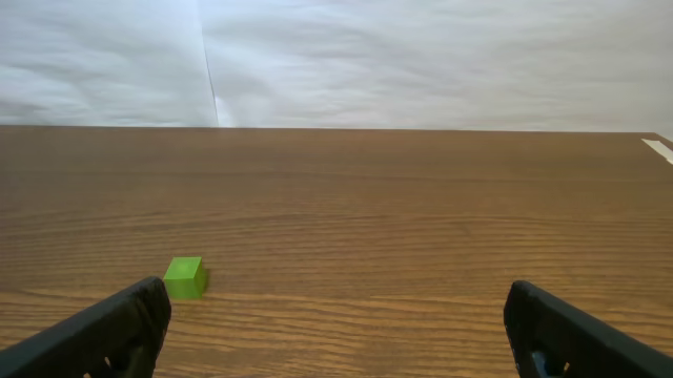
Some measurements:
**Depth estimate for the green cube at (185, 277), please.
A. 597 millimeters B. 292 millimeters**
B

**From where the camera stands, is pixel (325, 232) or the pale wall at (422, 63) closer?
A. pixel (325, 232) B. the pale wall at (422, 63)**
A

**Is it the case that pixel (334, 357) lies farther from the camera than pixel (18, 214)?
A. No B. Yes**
A

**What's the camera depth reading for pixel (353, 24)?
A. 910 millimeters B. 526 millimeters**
B

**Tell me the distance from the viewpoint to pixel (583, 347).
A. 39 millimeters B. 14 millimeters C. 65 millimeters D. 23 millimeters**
C

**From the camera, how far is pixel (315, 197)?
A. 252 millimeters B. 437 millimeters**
B

